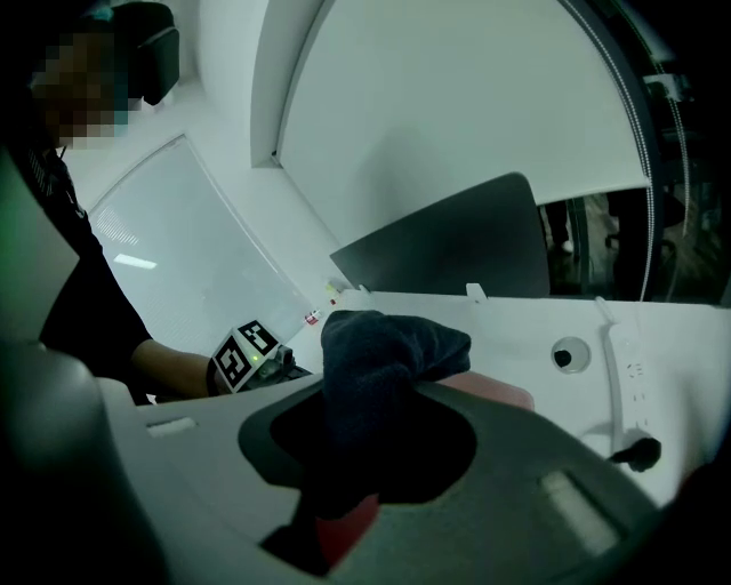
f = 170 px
Does the cloth located at (x=383, y=350) or the surface at (x=514, y=328) sit farther from the camera?
A. the surface at (x=514, y=328) B. the cloth located at (x=383, y=350)
Answer: A
distance the cloth located at (x=383, y=350) and the surface at (x=271, y=302)
A. 580 millimetres B. 973 millimetres C. 207 millimetres D. 346 millimetres
Answer: B
Does the gap between the lens and the surface at (x=294, y=291) exceed 2000 millimetres?
A. No B. Yes
Answer: A
What distance separates the surface at (x=372, y=381) from the camera?
A. 79 millimetres B. 44 millimetres
Answer: A
Can you estimate how far the surface at (x=451, y=313) is from the surface at (x=514, y=328)?
A. 308 millimetres B. 158 millimetres
Answer: B
